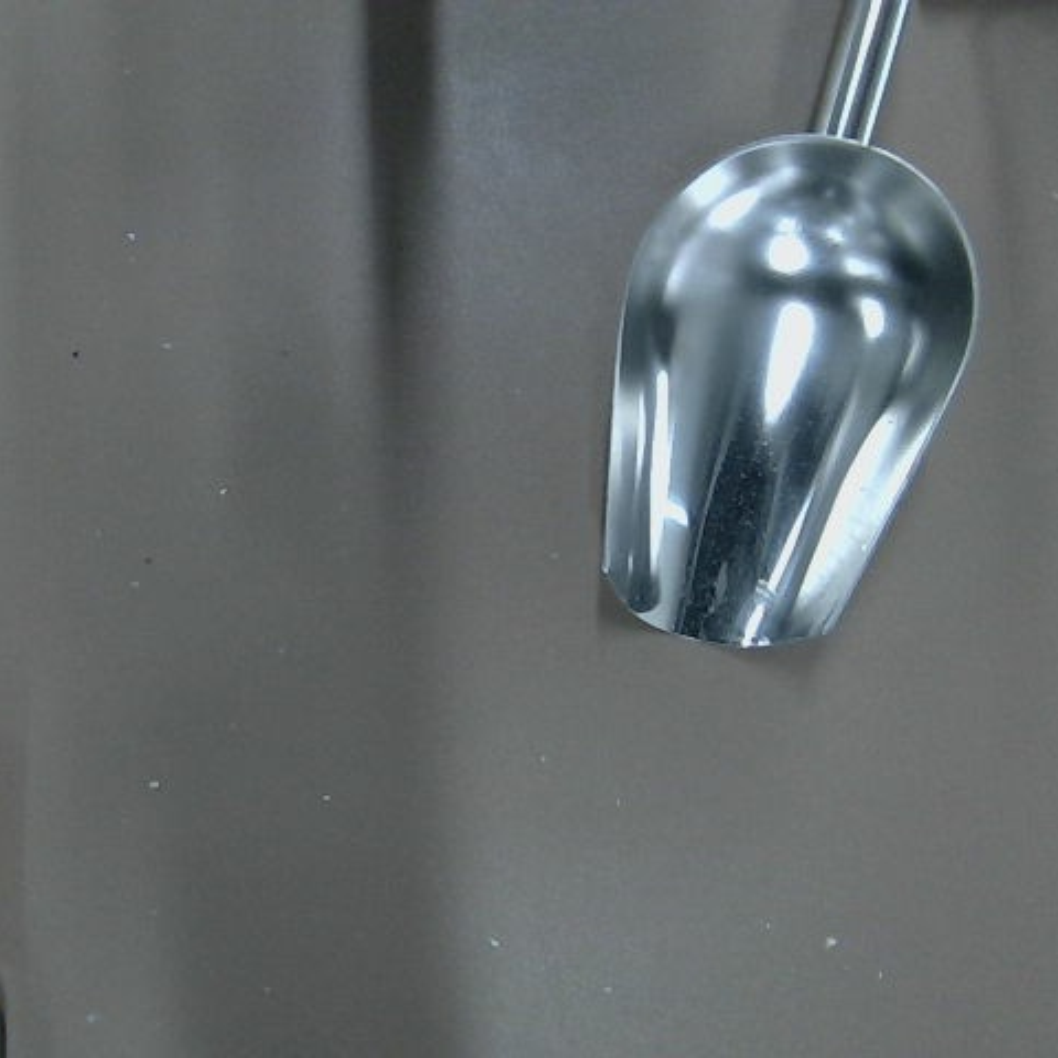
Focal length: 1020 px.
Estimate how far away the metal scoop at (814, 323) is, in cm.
28.7
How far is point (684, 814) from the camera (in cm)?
32.0
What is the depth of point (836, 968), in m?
0.314
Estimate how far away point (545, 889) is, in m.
0.320
